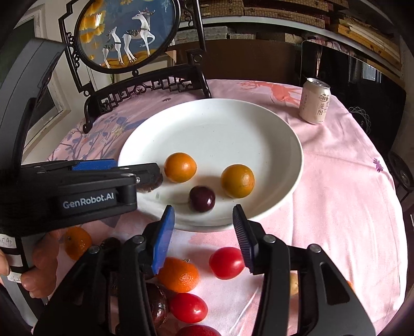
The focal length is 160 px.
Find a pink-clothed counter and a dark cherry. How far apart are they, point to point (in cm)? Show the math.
Pink-clothed counter: at (336, 193), depth ≈ 15.9 cm
Dark cherry: at (202, 199), depth ≈ 15.6 cm
Difference in the image plane ≈ 18.0 cm
Depth difference = 15.9 − 15.6 = 0.3 cm
Total distance = √(difference in the image plane² + depth difference²) = √(18.0² + 0.3²) = 18.0 cm
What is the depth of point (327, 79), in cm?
63.1
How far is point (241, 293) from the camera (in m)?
0.111
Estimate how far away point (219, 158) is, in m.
0.225
